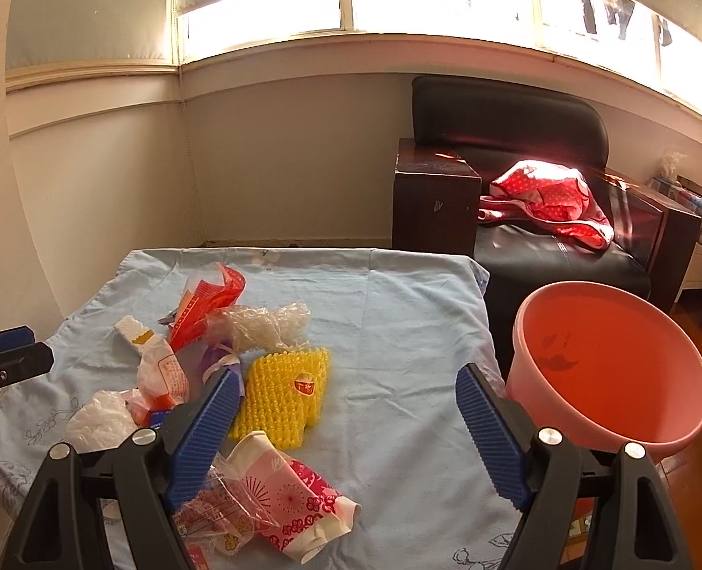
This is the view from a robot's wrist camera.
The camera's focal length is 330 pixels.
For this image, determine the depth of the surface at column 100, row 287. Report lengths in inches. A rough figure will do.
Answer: About 35 in
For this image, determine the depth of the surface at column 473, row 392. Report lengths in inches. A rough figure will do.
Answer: About 4 in
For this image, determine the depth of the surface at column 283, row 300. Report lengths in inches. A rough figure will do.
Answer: About 15 in
